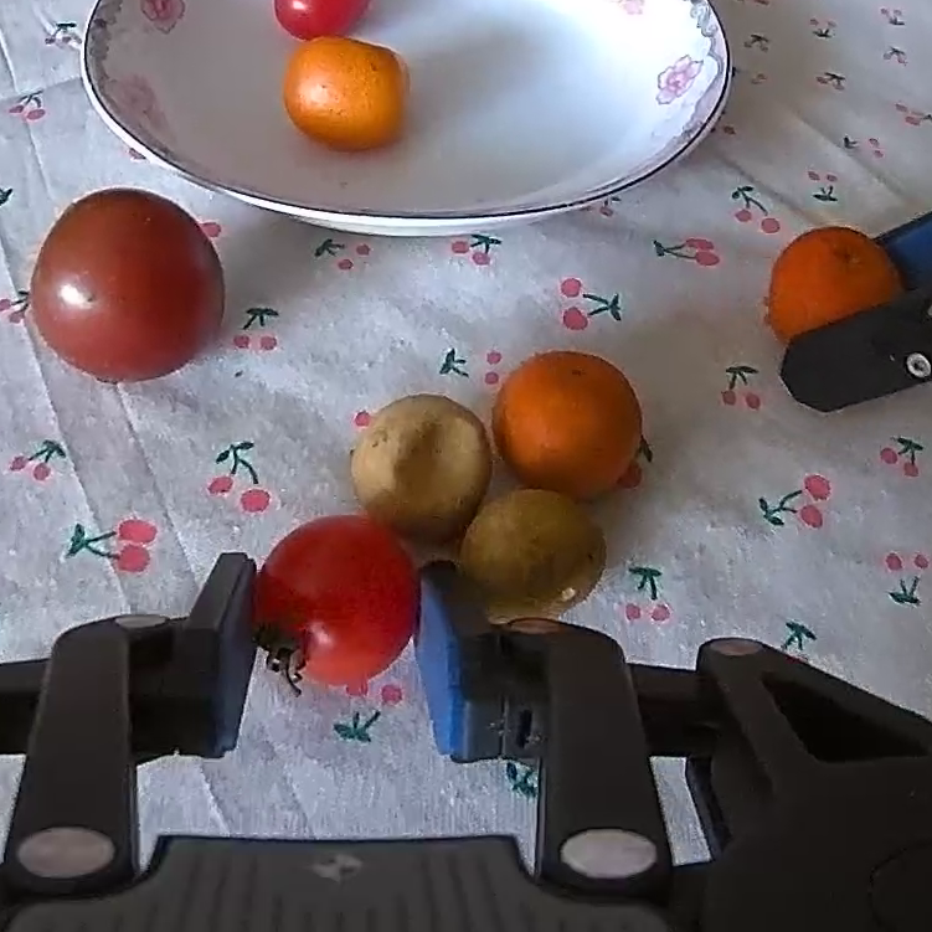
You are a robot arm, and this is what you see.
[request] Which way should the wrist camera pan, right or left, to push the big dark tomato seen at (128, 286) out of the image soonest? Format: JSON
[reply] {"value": "right"}
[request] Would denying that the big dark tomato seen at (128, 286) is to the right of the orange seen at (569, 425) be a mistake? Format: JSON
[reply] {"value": "no"}
